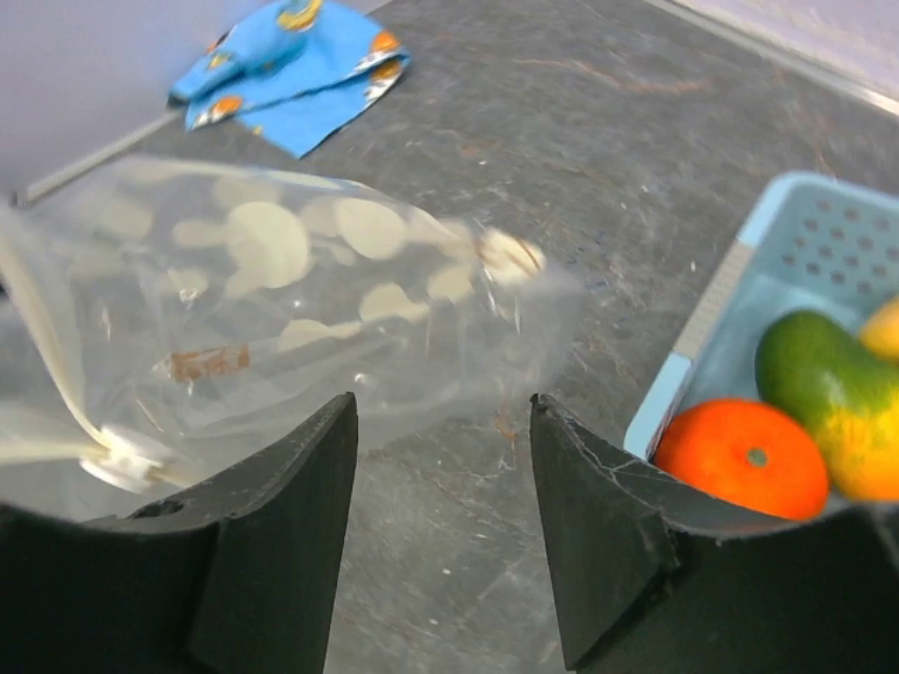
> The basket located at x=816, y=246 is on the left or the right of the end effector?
right
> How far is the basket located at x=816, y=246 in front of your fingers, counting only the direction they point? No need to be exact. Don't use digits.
one hundred sixty-eight millimetres
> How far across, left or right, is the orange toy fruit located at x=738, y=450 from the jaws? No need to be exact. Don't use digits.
right: one hundred thirty-nine millimetres
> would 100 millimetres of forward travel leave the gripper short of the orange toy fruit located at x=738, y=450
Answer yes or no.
no
